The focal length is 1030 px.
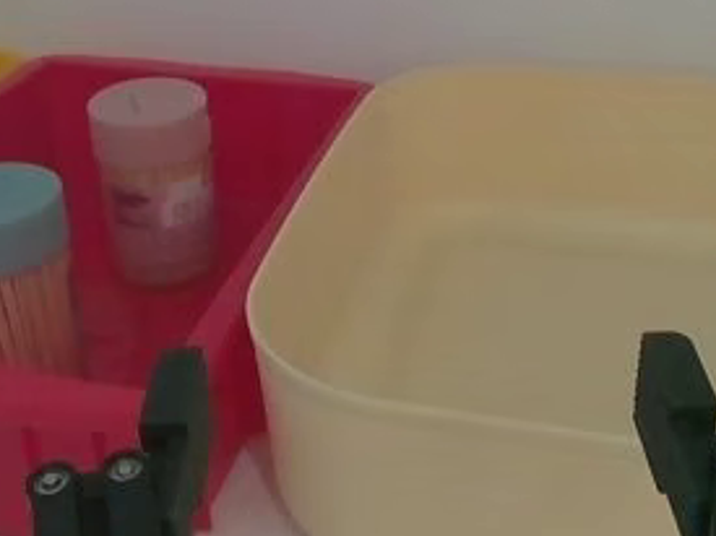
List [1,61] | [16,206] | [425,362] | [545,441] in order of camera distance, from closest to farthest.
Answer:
[545,441]
[16,206]
[425,362]
[1,61]

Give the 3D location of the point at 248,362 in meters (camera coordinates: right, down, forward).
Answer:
(-0.037, 0.031, 0.351)

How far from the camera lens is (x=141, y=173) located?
41.9cm

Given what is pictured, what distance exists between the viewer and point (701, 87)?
0.47m

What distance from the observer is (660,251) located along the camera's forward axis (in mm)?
480

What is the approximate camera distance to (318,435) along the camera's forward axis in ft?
0.97

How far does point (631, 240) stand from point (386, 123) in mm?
130

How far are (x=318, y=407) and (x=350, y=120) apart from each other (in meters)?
0.17

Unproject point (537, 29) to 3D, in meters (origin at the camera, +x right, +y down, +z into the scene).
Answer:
(0.092, -0.122, 0.515)

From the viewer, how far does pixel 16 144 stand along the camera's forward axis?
48.4 cm

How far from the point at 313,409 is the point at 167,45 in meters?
0.35

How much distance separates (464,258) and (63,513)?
1.128 feet

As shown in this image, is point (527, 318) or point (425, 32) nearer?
point (527, 318)

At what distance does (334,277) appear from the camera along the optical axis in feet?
1.37

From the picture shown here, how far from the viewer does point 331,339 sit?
1.392ft

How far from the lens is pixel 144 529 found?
14.5 cm

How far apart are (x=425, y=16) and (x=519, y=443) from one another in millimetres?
315

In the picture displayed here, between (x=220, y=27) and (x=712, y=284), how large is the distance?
0.30 m

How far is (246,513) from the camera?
14.07 inches

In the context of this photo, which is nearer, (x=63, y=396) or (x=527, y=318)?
(x=63, y=396)

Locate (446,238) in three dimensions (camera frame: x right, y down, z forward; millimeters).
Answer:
(42, -15, 488)

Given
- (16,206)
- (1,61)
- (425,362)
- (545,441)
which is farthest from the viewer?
(1,61)

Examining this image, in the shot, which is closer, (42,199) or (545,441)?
(545,441)
